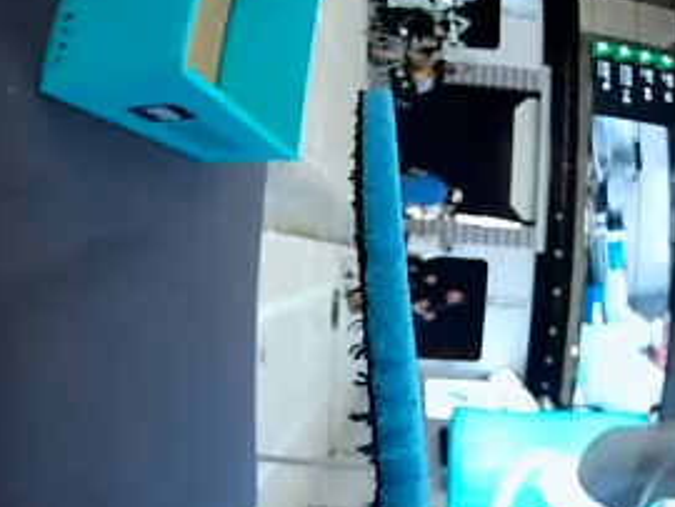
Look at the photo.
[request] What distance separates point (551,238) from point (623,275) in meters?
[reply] My estimate is 1.1 m.
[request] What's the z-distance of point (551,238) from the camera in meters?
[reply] It's 6.9 m away.
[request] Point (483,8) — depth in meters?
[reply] 7.1 m.
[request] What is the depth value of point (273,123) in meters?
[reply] It's roughly 0.7 m from the lens.
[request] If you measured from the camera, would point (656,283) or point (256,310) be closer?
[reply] Point (256,310) is nearer the lens.
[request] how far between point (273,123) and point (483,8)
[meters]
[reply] Straight line: 7.6 m.
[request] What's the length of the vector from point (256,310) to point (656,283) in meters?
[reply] Somewhere around 6.8 m.
